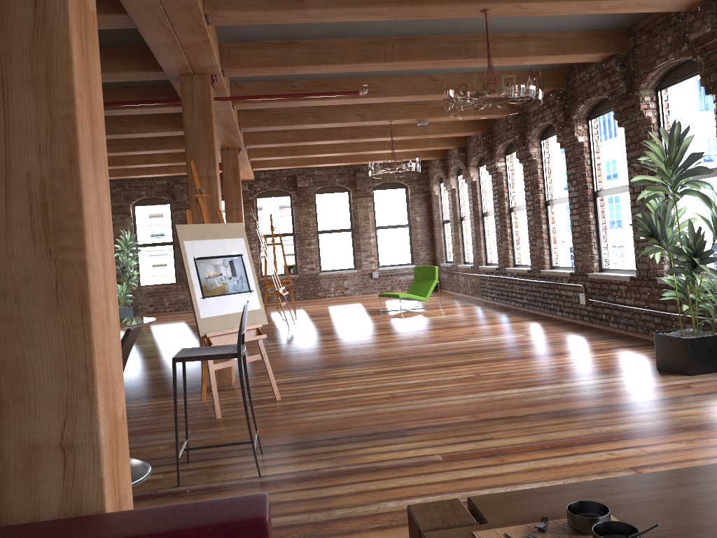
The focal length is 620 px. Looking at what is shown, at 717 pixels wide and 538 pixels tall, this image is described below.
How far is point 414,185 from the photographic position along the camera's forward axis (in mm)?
15789

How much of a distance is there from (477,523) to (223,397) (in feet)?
14.3

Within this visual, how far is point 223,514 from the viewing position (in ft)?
5.30

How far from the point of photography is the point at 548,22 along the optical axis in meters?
6.33

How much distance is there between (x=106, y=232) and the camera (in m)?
1.95

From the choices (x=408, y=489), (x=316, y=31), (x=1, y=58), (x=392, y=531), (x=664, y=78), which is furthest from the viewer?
(x=664, y=78)

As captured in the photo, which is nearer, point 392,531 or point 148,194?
point 392,531

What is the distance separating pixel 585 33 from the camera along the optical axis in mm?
6651

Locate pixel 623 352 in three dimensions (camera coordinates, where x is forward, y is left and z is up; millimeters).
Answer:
(6204, -2651, -1124)

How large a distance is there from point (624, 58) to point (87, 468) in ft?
22.0

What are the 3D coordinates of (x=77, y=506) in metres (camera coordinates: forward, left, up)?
(1.73, 0.78, -0.74)

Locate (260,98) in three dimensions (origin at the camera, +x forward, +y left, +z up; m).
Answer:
(7.01, 1.10, 1.60)

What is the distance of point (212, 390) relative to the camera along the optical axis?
4.91 meters

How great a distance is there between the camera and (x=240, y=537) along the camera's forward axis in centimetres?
156

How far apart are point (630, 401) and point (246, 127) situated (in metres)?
6.47

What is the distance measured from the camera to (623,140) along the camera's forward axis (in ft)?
24.1

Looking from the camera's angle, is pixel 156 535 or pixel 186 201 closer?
pixel 156 535

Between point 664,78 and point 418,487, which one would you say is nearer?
point 418,487

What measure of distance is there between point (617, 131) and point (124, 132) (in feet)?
21.6

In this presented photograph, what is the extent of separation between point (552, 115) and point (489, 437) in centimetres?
560

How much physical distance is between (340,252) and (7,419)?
1400cm

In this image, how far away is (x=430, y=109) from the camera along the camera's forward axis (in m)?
9.43

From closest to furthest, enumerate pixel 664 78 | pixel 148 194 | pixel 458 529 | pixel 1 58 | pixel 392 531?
pixel 458 529 < pixel 1 58 < pixel 392 531 < pixel 664 78 < pixel 148 194
